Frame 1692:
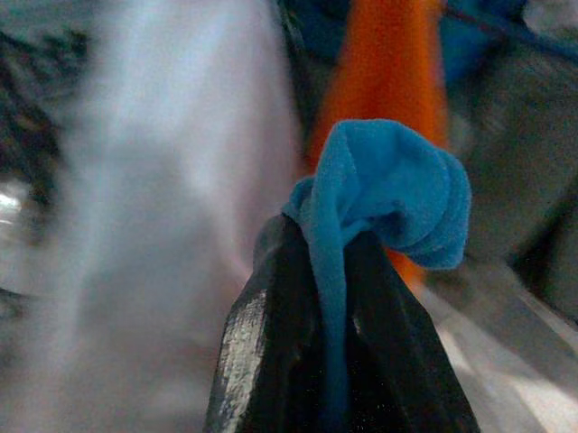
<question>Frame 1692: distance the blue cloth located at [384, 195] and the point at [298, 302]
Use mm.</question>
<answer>35</answer>
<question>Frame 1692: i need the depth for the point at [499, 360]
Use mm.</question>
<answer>800</answer>
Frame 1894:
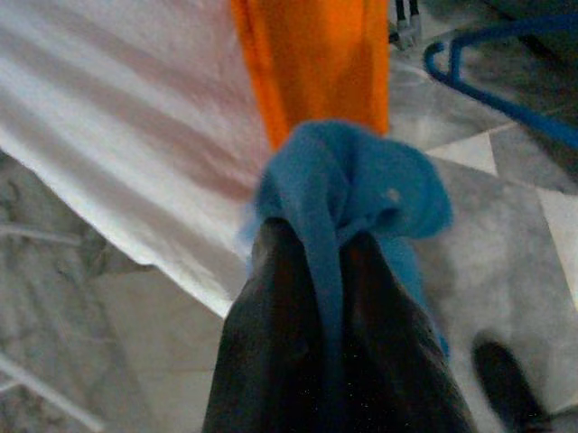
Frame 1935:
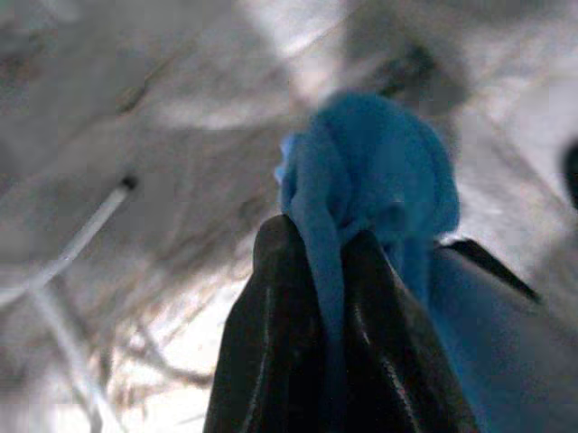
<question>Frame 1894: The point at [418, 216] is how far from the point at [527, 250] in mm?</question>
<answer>701</answer>
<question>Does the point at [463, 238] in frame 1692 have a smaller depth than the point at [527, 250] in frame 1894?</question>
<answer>Yep</answer>
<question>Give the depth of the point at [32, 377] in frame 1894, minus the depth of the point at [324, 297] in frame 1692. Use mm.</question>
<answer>581</answer>
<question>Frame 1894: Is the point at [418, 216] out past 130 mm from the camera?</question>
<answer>Nope</answer>
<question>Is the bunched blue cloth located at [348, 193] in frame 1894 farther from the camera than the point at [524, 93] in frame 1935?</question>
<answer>Nope</answer>
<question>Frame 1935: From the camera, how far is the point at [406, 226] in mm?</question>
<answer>101</answer>
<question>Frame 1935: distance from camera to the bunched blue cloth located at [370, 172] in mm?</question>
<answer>92</answer>
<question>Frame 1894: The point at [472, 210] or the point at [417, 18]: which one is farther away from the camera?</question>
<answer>point at [417, 18]</answer>
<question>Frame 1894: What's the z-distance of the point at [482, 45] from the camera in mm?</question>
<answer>870</answer>
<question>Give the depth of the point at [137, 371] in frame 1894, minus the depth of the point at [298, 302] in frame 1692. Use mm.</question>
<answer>734</answer>
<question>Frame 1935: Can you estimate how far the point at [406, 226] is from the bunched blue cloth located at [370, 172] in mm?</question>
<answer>20</answer>
